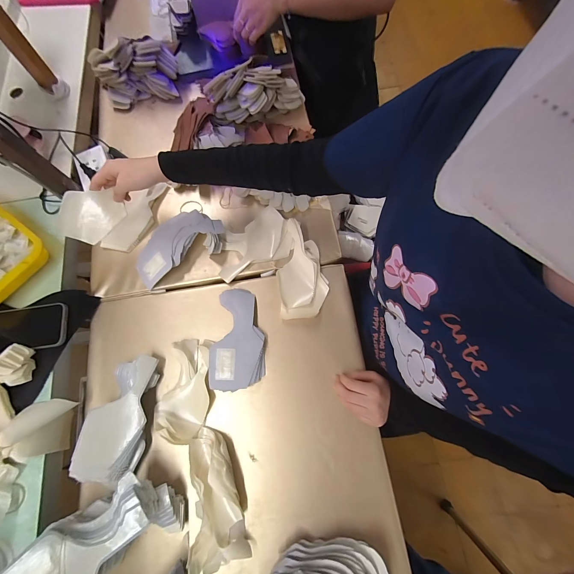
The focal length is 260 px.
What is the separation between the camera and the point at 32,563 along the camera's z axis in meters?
0.335

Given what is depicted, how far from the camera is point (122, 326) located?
1.684 ft

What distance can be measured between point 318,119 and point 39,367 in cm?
93.8

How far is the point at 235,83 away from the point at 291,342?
1.846 ft

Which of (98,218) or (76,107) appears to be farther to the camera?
(76,107)

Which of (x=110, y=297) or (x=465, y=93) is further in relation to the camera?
(x=110, y=297)

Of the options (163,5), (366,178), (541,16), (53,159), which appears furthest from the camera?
(541,16)

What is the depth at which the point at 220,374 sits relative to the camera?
1.528 ft

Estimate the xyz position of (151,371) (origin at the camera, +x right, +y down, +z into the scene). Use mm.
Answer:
(-242, 150, 466)

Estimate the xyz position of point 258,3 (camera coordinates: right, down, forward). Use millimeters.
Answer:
(-58, -581, 537)

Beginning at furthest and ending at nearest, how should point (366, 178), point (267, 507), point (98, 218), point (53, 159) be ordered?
point (53, 159) > point (98, 218) > point (267, 507) > point (366, 178)

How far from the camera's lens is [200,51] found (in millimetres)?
698

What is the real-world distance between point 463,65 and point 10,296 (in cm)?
75.7

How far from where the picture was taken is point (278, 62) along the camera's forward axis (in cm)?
67.7

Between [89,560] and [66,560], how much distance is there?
29 mm

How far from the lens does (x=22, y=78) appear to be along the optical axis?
2.152 ft

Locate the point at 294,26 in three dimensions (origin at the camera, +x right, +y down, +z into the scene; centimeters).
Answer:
(1.8, -67.9, 68.2)

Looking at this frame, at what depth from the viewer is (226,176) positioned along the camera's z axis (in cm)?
45.7

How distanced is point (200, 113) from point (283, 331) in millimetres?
529

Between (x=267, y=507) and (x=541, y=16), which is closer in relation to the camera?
(x=267, y=507)

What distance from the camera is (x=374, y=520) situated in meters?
0.413

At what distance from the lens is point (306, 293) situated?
51.1 cm

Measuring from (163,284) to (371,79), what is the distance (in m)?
0.809
